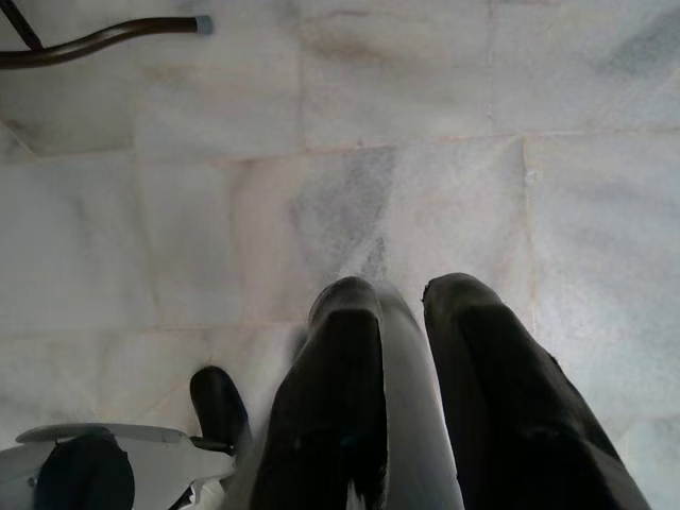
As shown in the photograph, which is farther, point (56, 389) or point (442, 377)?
point (56, 389)

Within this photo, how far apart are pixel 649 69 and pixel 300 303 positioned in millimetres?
605

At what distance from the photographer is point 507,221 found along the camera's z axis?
24.85 inches

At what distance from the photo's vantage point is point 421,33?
25.19 inches

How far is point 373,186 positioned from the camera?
64.7 cm

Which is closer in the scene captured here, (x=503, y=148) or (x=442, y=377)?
(x=442, y=377)

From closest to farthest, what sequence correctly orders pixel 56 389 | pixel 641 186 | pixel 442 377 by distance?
pixel 442 377 → pixel 641 186 → pixel 56 389

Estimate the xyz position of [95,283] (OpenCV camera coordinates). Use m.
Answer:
(-0.400, 0.052, 0.695)

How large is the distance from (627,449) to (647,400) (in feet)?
0.258

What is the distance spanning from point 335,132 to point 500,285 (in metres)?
0.336

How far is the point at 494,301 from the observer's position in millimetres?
79

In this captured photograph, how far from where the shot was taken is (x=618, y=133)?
0.615 meters

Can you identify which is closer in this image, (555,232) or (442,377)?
(442,377)

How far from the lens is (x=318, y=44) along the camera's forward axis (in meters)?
0.654

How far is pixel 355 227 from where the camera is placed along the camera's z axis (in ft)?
2.133

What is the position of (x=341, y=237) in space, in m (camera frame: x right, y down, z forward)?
(0.000, -0.021, 0.652)

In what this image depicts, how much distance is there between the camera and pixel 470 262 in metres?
0.636

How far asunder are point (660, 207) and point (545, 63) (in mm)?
264

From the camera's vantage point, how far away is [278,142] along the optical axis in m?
0.659

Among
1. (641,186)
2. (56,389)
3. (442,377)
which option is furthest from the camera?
(56,389)

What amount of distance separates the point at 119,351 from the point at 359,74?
57.7 cm

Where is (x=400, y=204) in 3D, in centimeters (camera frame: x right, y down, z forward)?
(8.7, -6.9, 64.3)

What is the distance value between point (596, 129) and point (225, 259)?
0.581 m
